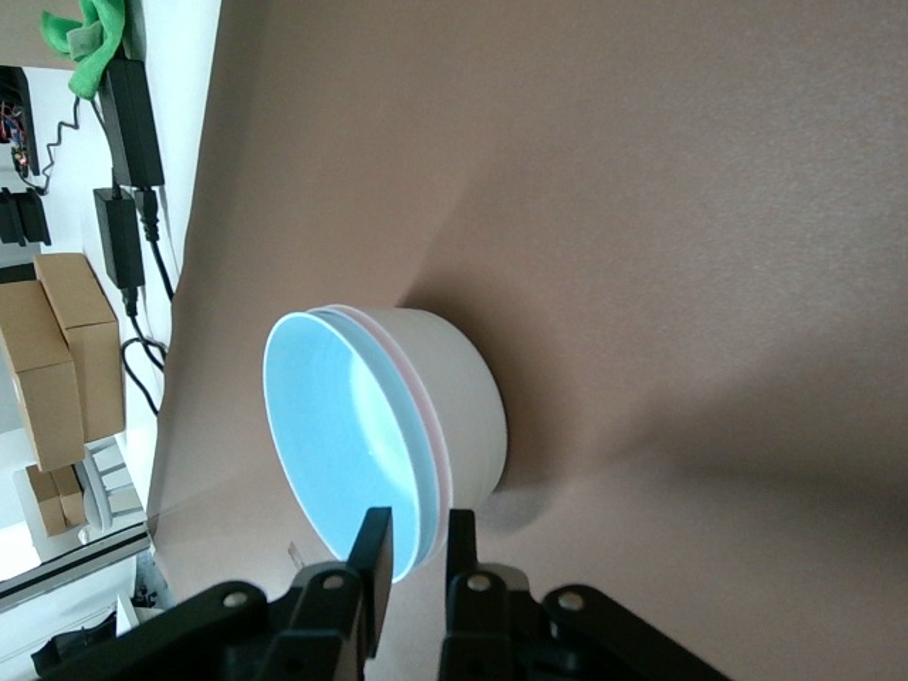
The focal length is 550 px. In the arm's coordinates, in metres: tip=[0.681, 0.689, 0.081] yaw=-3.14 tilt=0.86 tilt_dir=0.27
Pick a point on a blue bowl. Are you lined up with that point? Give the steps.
Blue bowl: at (341, 441)
Spot straight below the gripper: (582, 450)
Error right in the picture ~ -0.126 m
Error up in the picture ~ -0.033 m
Picture right, in the arm's axes = (cos(yaw), sin(yaw)) = (cos(-3.14), sin(-3.14)) = (-1.000, -0.002)
Picture up, in the arm's axes = (-sin(yaw), cos(yaw)) = (0.002, -1.000)
Move = error right * picture right + error up * picture up = -0.126 * (-1.000, -0.002) + (-0.033) * (0.002, -1.000) = (0.126, 0.033) m
Target = tip + move = (0.681, 0.689) + (0.126, 0.033) = (0.807, 0.722) m
Distance to move = sqrt(0.126**2 + 0.033**2) = 0.130 m
Lined up (within 0.02 m)? 0.130 >= 0.02, so no
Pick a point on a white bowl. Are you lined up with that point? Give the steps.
White bowl: at (466, 412)
Spot straight below the gripper: (582, 450)
Error right in the picture ~ -0.034 m
Error up in the picture ~ 0.015 m
Picture right, in the arm's axes = (cos(yaw), sin(yaw)) = (cos(-3.14), sin(-3.14)) = (-1.000, -0.002)
Picture up, in the arm's axes = (-sin(yaw), cos(yaw)) = (0.002, -1.000)
Move = error right * picture right + error up * picture up = -0.034 * (-1.000, -0.002) + 0.015 * (0.002, -1.000) = (0.034, -0.015) m
Target = tip + move = (0.681, 0.689) + (0.034, -0.015) = (0.715, 0.674) m
Distance to move = sqrt(0.034**2 + (-0.015)**2) = 0.037 m
Lined up (within 0.02 m)? 0.037 >= 0.02, so no
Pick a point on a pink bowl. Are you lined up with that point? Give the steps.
Pink bowl: at (412, 382)
Spot straight below the gripper: (582, 450)
Error right in the picture ~ -0.043 m
Error up in the picture ~ 0.031 m
Picture right, in the arm's axes = (cos(yaw), sin(yaw)) = (cos(-3.14), sin(-3.14)) = (-1.000, -0.002)
Picture up, in the arm's axes = (-sin(yaw), cos(yaw)) = (0.002, -1.000)
Move = error right * picture right + error up * picture up = -0.043 * (-1.000, -0.002) + 0.031 * (0.002, -1.000) = (0.043, -0.031) m
Target = tip + move = (0.681, 0.689) + (0.043, -0.031) = (0.724, 0.658) m
Distance to move = sqrt(0.043**2 + (-0.031)**2) = 0.053 m
Lined up (within 0.02 m)? 0.053 >= 0.02, so no
